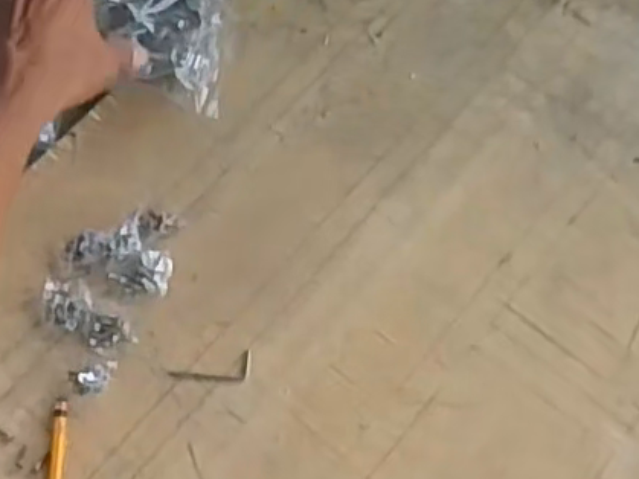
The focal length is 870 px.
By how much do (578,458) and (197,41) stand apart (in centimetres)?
36.7

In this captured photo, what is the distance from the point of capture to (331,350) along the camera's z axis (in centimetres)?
56.0

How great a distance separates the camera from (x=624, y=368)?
0.569 m

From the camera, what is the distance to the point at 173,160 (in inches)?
23.80

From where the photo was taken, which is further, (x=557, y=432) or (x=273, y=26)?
(x=273, y=26)

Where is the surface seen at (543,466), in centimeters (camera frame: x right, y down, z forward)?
(13.3, 13.5, 54.2)

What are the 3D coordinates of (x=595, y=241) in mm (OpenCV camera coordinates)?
(181, 1, 596)

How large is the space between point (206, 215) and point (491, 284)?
0.193 meters

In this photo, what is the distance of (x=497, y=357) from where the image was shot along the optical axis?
0.564 metres

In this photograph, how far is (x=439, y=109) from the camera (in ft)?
2.068

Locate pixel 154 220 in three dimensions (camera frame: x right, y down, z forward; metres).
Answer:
(-0.110, -0.013, 0.575)

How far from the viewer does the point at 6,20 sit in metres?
0.445

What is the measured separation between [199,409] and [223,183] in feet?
0.512

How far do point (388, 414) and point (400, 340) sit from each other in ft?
0.156

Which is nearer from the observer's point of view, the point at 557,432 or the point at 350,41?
the point at 557,432

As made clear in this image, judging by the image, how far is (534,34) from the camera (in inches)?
25.81

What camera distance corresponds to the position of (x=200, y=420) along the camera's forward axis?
538 mm

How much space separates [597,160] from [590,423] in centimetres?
18.0

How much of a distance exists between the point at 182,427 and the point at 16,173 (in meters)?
0.225

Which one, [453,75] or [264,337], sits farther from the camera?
[453,75]

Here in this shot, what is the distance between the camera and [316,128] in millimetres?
621
